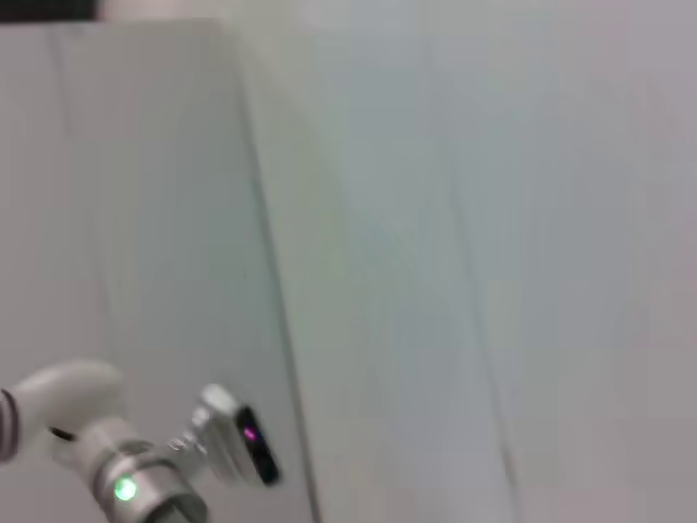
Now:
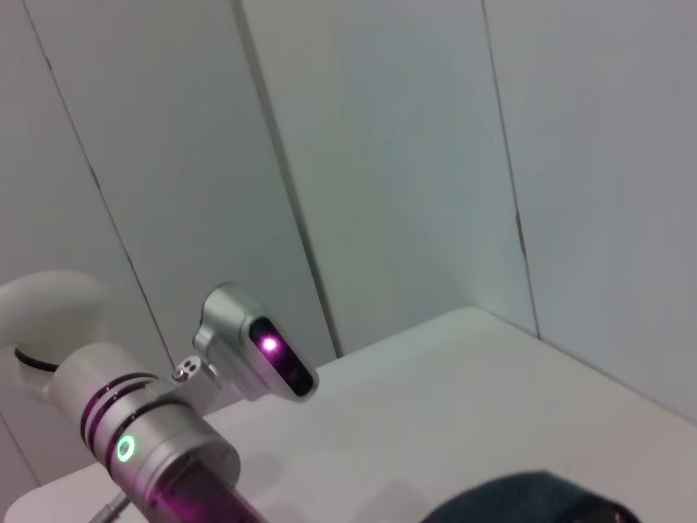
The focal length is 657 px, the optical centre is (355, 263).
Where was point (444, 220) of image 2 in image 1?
[421, 434]
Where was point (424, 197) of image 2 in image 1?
[404, 413]
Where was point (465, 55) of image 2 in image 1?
[438, 288]
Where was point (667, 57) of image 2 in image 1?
[579, 287]
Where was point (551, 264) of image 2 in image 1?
[510, 469]
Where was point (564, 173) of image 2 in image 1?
[515, 383]
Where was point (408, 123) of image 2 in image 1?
[393, 345]
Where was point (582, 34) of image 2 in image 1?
[520, 272]
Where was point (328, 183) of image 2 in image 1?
[319, 406]
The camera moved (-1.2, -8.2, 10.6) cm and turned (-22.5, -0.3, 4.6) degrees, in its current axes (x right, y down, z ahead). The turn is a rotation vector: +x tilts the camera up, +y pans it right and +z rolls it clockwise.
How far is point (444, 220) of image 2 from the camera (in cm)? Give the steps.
Match in image 1: (421, 434)
Lens distortion: small
Corrected for the turn = (421, 434) rotated by (22.5, 0.3, -4.6) degrees = (426, 166)
Parallax in y = 166 - 220 = -54 px
Pixels from centre = 166 - 263 = -97 px
Depth = (focal length * move down - pixels from centre * move ahead) / parallax = (657 * (-8.2) - (-97) * 10.6) / (-54) = (-5387.4 - (-1028.2)) / (-54) = -4359.2 / (-54) = 80.7 cm
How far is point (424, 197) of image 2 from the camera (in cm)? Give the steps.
Match in image 1: (404, 413)
Lens distortion: small
Corrected for the turn = (404, 413) rotated by (22.5, 0.3, -4.6) degrees = (408, 147)
Parallax in y = 147 - 197 = -50 px
Pixels from centre = 147 - 263 = -116 px
Depth = (focal length * move down - pixels from centre * move ahead) / parallax = (657 * (-8.2) - (-116) * 10.6) / (-50) = (-5387.4 - (-1229.6)) / (-50) = -4157.8 / (-50) = 83.2 cm
